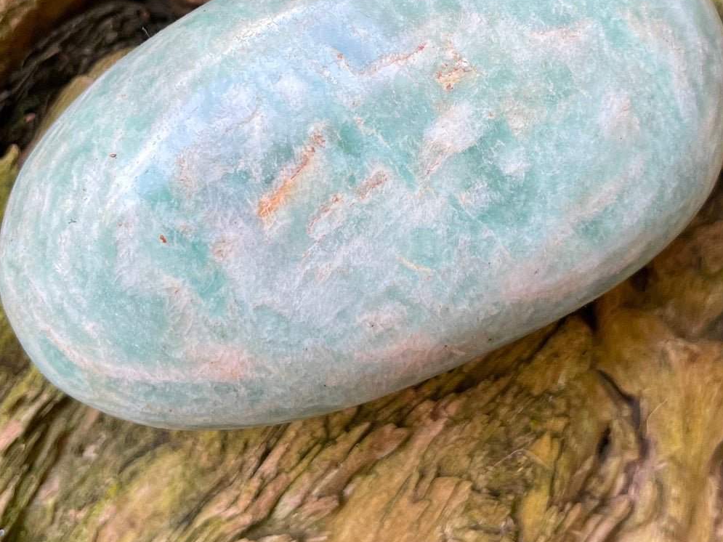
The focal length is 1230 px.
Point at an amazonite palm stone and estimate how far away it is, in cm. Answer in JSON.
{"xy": [369, 168], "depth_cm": 10.3}
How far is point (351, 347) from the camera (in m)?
0.104
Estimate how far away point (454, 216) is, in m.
0.104
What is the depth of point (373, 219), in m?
0.103
